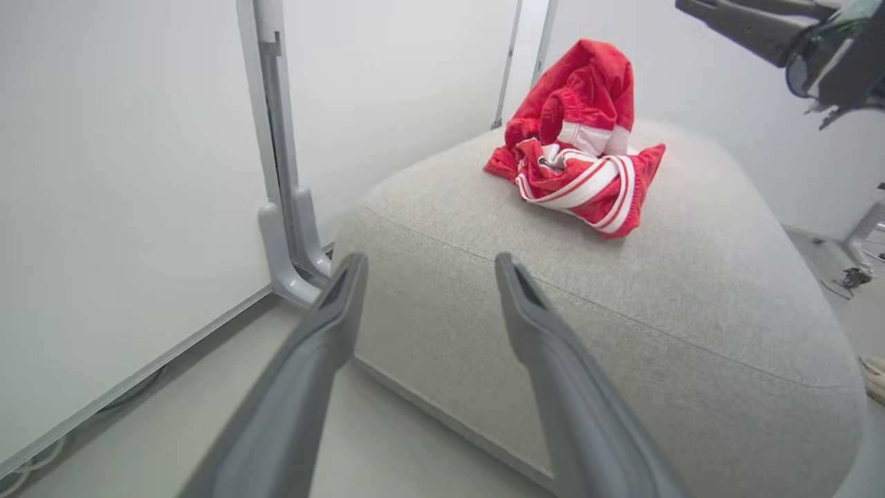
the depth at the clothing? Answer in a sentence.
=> By my estimate, the clothing is 317 mm from the camera.
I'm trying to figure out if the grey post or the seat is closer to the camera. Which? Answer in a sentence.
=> Looking at the grey post and the seat, what sits nearer the lens is the seat.
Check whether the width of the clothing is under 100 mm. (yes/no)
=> no
